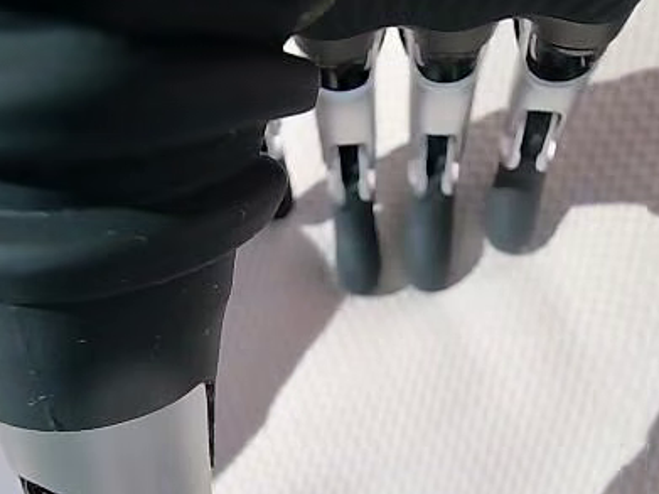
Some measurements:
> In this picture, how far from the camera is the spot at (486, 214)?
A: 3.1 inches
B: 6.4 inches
B
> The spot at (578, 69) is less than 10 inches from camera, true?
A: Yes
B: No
A
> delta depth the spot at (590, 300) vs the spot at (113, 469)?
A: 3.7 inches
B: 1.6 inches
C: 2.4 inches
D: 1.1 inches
A
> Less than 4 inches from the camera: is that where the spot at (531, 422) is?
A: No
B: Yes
A
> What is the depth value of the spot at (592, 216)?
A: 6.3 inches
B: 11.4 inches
A
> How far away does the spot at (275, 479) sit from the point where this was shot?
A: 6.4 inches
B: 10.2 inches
A
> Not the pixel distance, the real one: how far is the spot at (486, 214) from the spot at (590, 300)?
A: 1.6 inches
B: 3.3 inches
A
